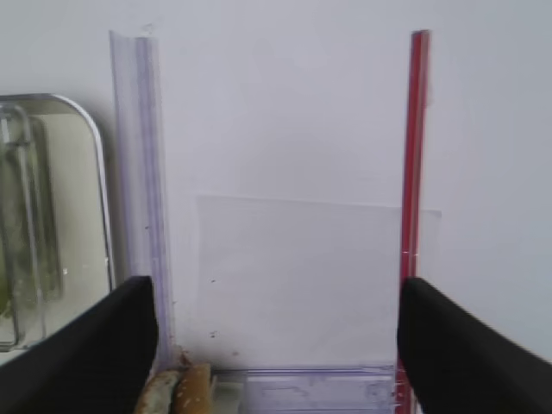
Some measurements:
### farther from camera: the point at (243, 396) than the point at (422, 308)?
Yes

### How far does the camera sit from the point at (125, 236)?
The distance between the lens and the point at (125, 236) is 277 mm.

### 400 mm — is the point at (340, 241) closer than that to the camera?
Yes

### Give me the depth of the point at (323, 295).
The distance between the lens and the point at (323, 295) is 281 mm.

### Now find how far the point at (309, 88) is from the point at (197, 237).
The direct distance between the point at (197, 237) and the point at (309, 88) works out to 119 mm.

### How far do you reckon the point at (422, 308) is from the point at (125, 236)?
Between the point at (422, 308) and the point at (125, 236), the distance is 222 mm.

